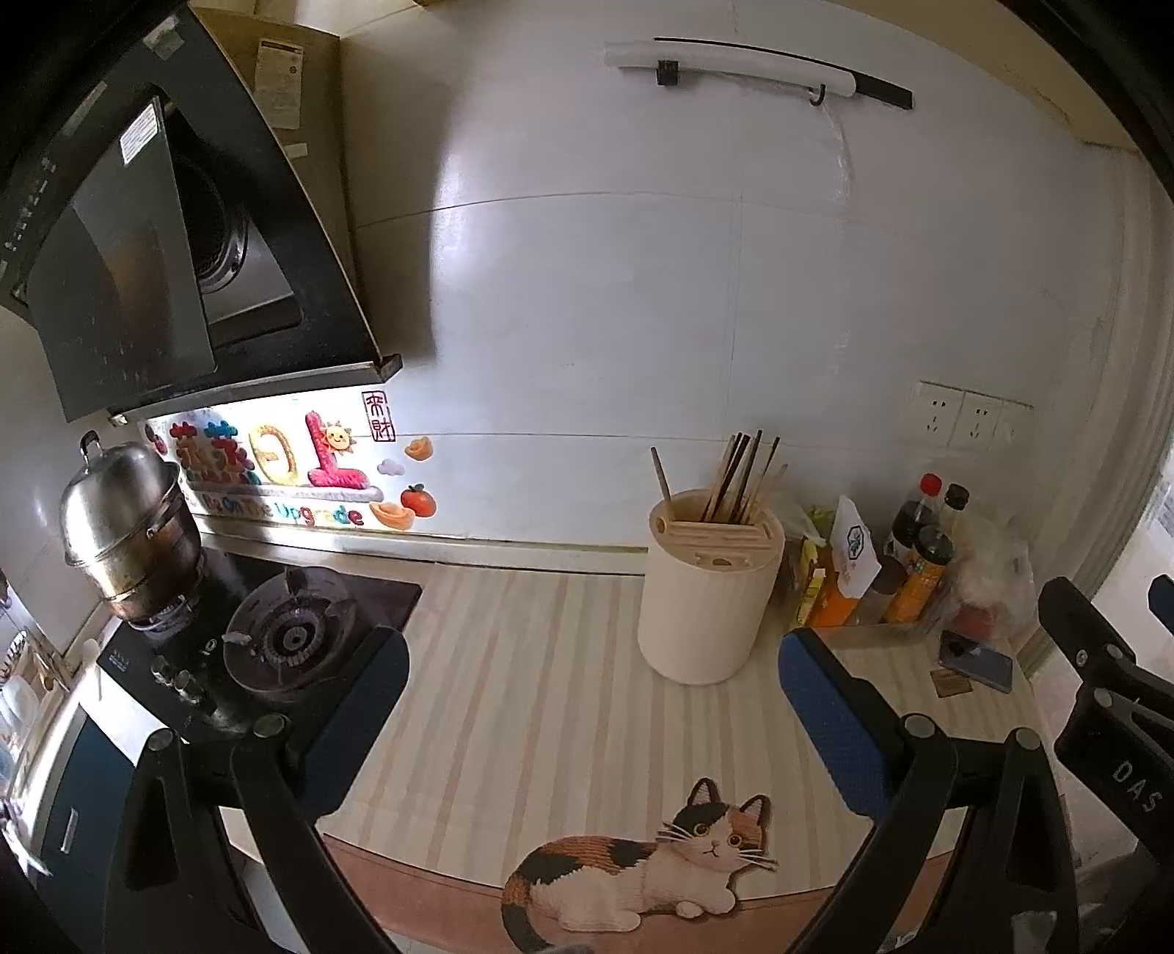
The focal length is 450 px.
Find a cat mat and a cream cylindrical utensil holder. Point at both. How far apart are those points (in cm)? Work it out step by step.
Cat mat: at (645, 872), depth ≈ 30.9 cm
Cream cylindrical utensil holder: at (706, 593), depth ≈ 41.0 cm
Gap in the image plane ≈ 26.9 cm
Depth gap = 41.0 - 30.9 = 10.1 cm
Distance = √(gap in the image plane² + depth gap²) = √(26.9² + 10.1²) = 28.7 cm
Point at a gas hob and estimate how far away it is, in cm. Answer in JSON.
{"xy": [285, 640], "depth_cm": 50.9}
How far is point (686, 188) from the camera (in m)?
0.382
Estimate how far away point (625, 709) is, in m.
0.472
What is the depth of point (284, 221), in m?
0.291
